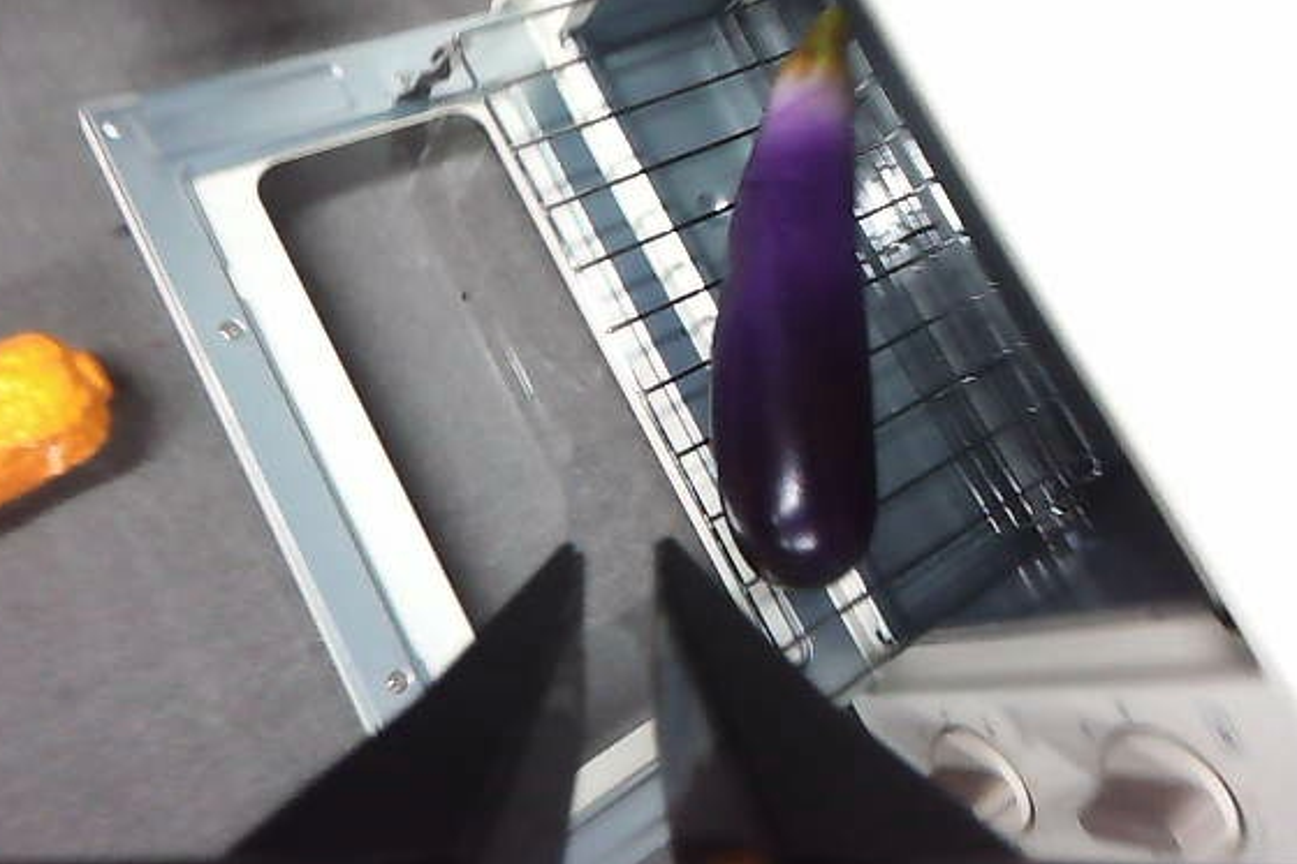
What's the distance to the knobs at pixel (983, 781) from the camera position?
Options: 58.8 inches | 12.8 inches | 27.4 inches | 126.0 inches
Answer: 12.8 inches
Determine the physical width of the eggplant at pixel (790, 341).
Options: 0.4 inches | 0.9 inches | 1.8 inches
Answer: 1.8 inches
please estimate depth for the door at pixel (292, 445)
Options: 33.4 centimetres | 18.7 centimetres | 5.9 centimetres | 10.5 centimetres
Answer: 33.4 centimetres
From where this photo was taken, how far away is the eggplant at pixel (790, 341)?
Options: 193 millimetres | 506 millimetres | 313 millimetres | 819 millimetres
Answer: 313 millimetres
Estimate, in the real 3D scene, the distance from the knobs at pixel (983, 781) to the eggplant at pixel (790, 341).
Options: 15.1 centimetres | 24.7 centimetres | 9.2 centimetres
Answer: 15.1 centimetres
